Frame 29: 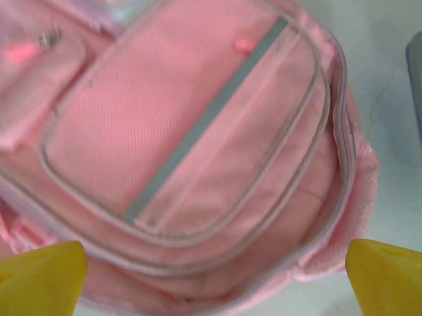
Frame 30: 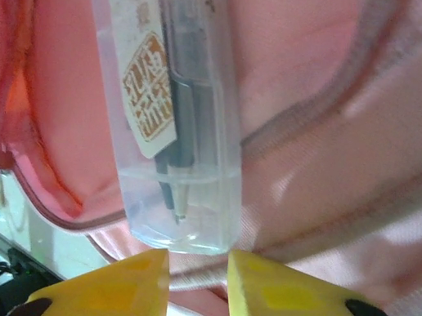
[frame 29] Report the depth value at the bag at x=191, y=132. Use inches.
Maybe 7.2in.
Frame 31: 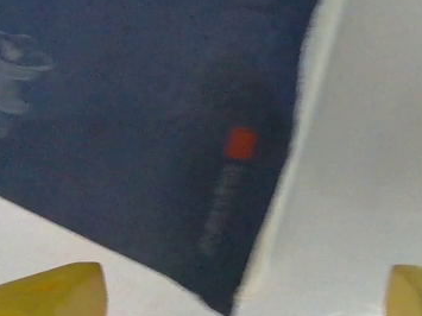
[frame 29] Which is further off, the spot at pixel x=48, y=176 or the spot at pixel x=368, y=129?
The spot at pixel x=368, y=129 is the more distant one.
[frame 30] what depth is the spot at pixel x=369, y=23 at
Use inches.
Estimated at 3.1in.
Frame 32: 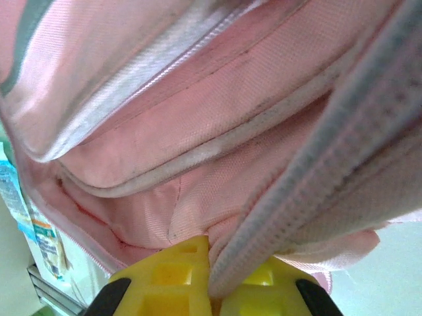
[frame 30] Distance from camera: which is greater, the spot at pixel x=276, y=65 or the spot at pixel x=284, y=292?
The spot at pixel x=276, y=65 is further.
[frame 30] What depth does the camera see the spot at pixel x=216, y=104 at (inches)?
The depth is 3.7in.
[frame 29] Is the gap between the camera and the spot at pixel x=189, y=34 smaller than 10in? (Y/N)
Y
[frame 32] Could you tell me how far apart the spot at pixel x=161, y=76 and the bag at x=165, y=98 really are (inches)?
Approximately 0.5in.
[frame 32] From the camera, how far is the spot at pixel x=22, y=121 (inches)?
6.0in from the camera.
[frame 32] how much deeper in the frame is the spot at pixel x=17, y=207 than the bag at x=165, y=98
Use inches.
About 12.0in further away.
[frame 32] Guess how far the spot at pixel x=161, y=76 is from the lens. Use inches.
Its depth is about 4.2in.
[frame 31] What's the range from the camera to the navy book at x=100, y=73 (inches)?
4.6in from the camera.
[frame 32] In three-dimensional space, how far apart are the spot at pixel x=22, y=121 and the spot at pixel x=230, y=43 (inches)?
My estimate is 5.3in.
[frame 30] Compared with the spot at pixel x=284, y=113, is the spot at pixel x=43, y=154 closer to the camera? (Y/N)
N
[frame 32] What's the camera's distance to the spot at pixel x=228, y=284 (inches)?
About 2.4in from the camera.
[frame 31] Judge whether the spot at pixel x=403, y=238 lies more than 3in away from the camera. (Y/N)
Y
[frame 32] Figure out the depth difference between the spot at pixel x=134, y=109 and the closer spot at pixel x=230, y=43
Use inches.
Roughly 1.2in.
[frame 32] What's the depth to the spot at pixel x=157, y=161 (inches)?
Approximately 4.7in.
